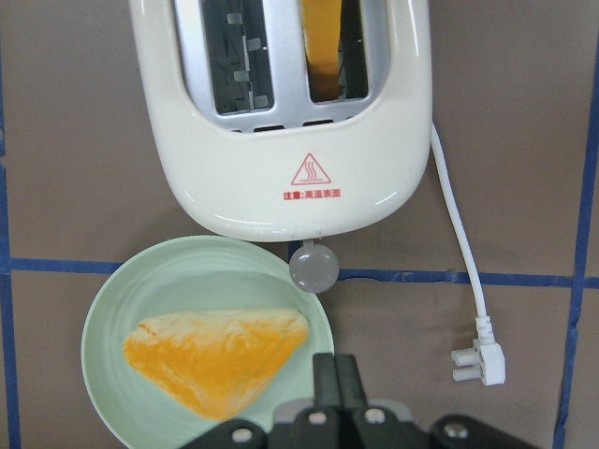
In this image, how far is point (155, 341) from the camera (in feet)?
1.06

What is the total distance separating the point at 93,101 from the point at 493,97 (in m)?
0.31

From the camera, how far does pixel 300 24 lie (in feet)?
0.59

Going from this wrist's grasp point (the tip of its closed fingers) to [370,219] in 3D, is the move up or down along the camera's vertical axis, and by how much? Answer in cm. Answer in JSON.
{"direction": "up", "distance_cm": 6.1}

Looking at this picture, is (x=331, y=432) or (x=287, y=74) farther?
(x=287, y=74)

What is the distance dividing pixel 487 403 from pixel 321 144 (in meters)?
0.30

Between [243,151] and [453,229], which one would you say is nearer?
[243,151]

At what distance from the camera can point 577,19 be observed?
1.086 ft

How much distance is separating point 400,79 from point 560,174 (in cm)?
23.3

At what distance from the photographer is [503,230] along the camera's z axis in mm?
351

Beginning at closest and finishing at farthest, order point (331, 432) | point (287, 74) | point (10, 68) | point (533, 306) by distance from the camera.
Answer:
1. point (331, 432)
2. point (287, 74)
3. point (10, 68)
4. point (533, 306)

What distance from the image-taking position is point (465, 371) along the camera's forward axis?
13.90 inches

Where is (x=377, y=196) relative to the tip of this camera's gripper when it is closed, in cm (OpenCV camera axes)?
(2.1, -7.0, 2.9)

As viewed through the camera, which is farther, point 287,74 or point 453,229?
point 453,229

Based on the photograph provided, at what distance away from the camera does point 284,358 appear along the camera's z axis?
12.98 inches

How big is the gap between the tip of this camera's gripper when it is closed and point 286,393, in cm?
21.9

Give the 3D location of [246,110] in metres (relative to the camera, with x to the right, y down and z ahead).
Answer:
(-0.024, -0.052, 0.195)

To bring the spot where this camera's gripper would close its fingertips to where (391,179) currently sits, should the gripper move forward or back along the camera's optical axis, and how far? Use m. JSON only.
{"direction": "forward", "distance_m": 0.028}

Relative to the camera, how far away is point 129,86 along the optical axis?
333 mm

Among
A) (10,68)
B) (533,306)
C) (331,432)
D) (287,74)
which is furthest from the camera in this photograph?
(533,306)

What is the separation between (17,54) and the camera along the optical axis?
32.7 centimetres

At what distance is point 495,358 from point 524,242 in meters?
0.10

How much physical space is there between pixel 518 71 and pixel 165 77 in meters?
0.28

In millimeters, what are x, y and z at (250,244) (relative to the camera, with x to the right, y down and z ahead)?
(-38, 14, 328)

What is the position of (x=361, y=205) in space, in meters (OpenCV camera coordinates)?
(0.027, -0.009, 0.190)

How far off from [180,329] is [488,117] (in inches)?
11.29

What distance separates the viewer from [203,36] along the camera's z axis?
0.601ft
